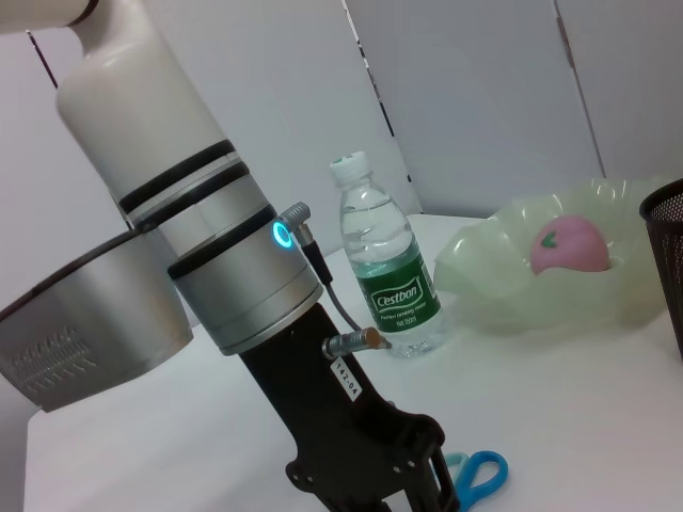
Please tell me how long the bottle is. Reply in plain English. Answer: Best guess, 18.1 centimetres.
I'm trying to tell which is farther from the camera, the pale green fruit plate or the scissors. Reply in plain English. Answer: The pale green fruit plate lies farther out.
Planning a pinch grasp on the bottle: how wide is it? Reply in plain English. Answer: Around 5.8 centimetres, I'd say.
